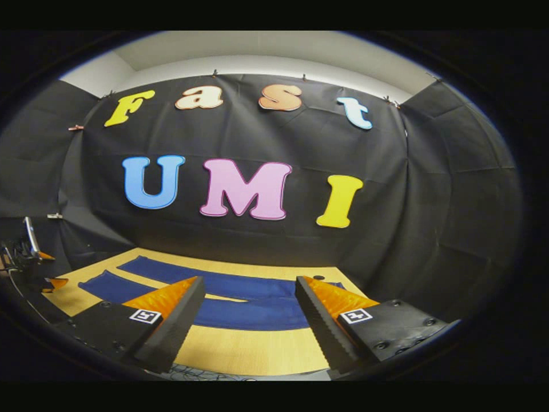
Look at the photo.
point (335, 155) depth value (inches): 29.2
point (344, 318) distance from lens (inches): 2.6
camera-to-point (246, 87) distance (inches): 25.9
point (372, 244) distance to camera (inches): 32.3
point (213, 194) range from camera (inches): 27.8
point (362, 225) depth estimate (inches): 31.3
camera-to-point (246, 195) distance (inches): 28.4
